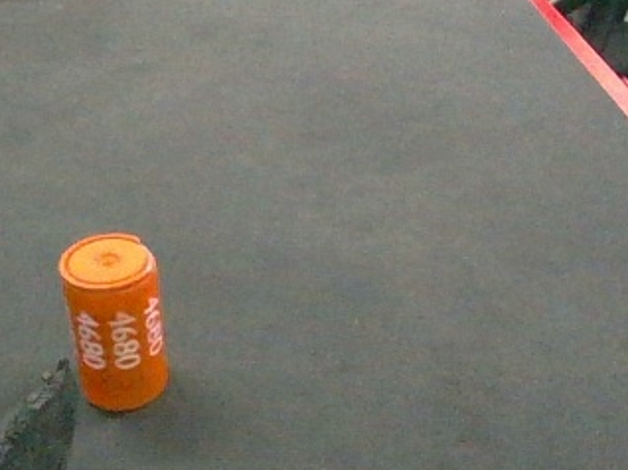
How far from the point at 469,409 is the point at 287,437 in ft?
0.316

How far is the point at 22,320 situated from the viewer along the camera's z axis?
462 mm

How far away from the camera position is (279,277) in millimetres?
511

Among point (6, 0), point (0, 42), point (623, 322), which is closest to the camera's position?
point (623, 322)

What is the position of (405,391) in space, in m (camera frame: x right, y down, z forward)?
(0.048, 0.083, 0.421)

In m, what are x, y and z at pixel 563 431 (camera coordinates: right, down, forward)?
(0.126, 0.099, 0.402)

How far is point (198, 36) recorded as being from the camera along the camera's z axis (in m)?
0.943

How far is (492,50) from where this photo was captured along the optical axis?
37.00 inches

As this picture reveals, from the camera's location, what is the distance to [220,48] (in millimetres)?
910

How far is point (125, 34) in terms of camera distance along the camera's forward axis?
3.086ft

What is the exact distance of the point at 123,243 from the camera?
0.389 metres

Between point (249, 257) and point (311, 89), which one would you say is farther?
point (311, 89)

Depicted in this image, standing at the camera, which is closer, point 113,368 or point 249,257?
point 113,368

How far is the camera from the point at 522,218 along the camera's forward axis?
0.592 m

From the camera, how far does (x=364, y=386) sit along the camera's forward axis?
0.425 metres

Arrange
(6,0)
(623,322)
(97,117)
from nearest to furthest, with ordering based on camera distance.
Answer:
1. (623,322)
2. (97,117)
3. (6,0)

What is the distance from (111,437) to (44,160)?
331mm

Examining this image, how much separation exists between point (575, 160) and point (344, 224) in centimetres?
23.6

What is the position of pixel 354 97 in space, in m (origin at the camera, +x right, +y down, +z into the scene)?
(0.040, -0.137, 0.795)

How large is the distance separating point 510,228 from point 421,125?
0.631ft

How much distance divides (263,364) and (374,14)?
28.23 inches

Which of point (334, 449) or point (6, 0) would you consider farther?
point (6, 0)

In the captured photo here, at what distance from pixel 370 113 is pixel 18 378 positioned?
0.444 m
